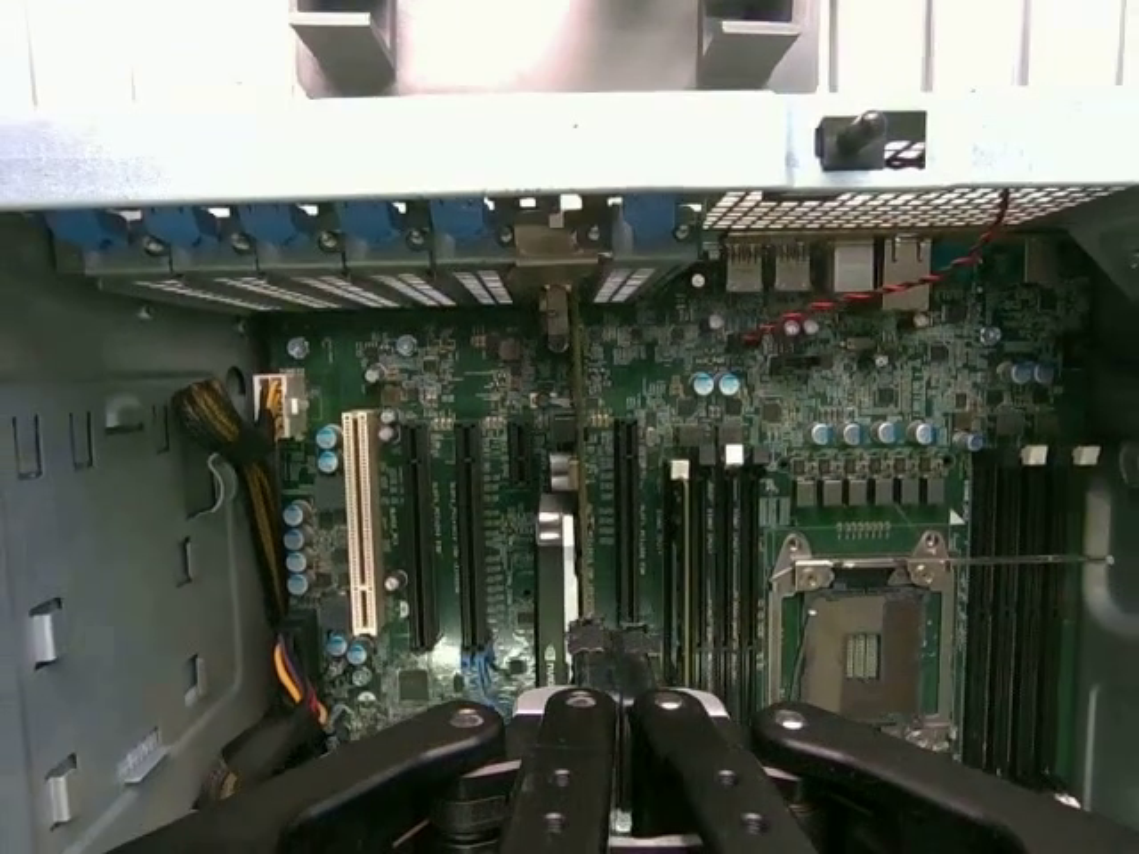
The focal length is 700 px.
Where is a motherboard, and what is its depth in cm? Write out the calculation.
Location: (725, 463)
Opposite edges: (285, 511), (983, 497)
Span in pixels = √((983 − 285)² + (511 − 497)²) = 698 px
Physical span ≈ 27.5 cm
Depth = focal length × physical span ÷ span in pixels = 700 × 27.5 ÷ 698 = 27.6 cm
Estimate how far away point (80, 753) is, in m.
0.168
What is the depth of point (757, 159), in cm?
12.0
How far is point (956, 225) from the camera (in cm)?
23.1
